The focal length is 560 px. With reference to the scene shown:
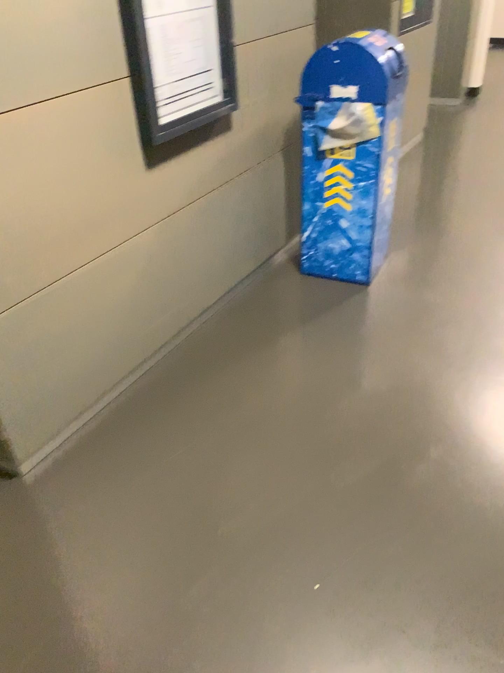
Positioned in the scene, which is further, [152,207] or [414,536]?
[152,207]

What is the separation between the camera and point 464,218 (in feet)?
11.2

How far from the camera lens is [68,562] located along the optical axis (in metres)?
1.58

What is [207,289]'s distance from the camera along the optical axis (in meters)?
2.56

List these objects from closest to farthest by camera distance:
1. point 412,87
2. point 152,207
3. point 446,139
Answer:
point 152,207
point 412,87
point 446,139

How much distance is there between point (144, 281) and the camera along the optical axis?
6.99 feet

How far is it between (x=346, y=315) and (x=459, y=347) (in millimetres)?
508

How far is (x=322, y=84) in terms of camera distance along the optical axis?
2.34 metres

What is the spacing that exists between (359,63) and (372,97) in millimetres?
144

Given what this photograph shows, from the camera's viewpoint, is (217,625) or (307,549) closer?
(217,625)

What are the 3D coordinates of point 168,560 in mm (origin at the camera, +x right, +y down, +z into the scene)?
(-233, 647, 1569)

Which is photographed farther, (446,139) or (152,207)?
(446,139)

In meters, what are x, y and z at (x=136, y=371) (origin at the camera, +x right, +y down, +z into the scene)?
(-0.46, 0.17, 2.24)

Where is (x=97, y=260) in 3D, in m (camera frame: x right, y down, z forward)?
(-0.52, -0.23, 1.88)

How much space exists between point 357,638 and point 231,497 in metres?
0.55

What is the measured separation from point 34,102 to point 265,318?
1.36m

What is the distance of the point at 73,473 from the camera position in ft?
6.11

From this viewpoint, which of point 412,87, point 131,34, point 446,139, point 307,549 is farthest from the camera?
point 446,139

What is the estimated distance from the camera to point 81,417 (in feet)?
6.59

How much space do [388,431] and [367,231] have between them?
3.54ft

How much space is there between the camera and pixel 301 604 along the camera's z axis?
1.44 m

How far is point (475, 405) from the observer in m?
2.02

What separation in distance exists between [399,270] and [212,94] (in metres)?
1.30
